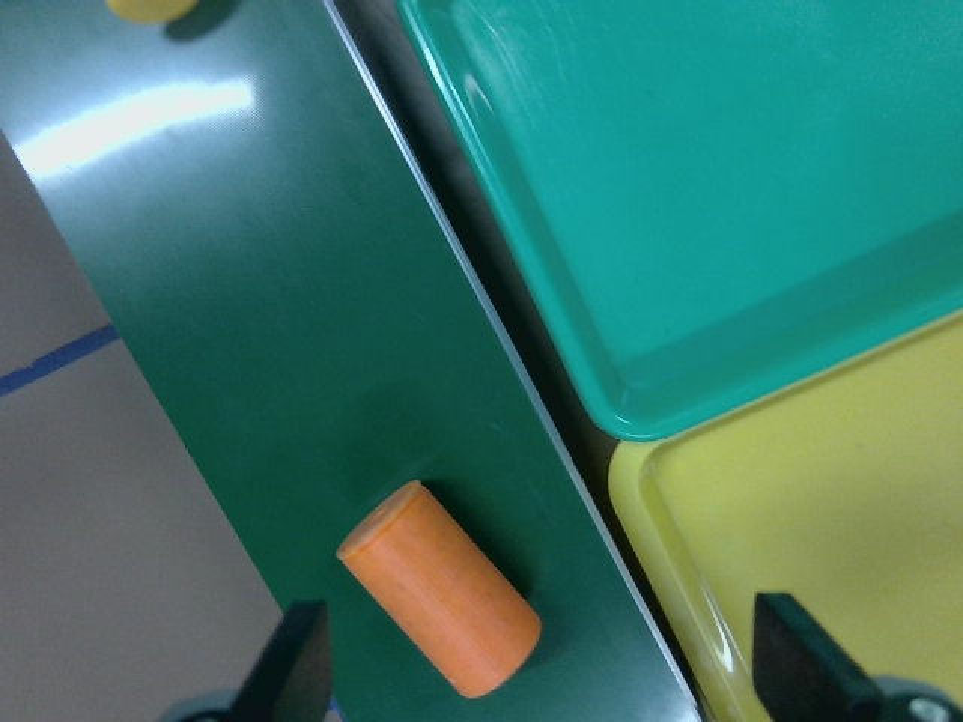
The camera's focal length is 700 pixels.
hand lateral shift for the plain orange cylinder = 1.7 inches to the left
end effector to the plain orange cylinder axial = 4.5 inches
